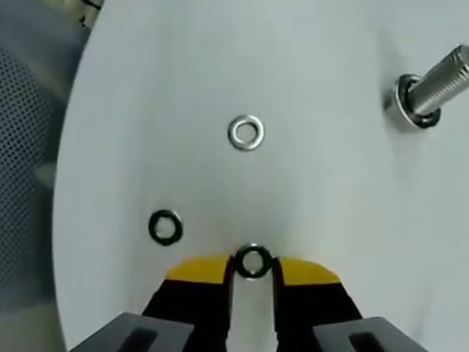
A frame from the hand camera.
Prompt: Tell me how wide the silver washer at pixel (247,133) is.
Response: My estimate is 1.9 centimeters.

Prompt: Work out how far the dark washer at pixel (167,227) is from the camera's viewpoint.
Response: 12.6 centimeters, roughly.

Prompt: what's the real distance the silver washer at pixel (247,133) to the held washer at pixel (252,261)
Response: Around 6.7 centimeters, point to point.

